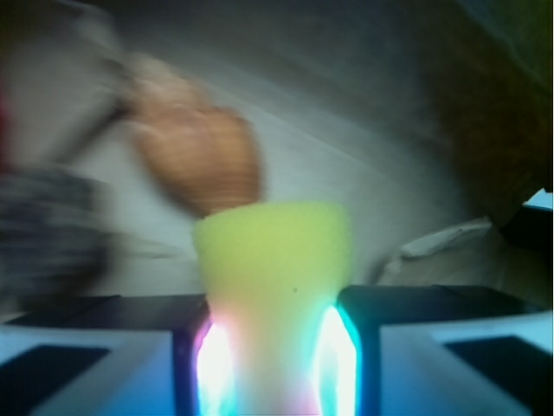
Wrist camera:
the point at [412, 241] depth value: 4 inches
the point at [366, 265] depth value: 4 inches
the point at [183, 49] depth value: 4 inches
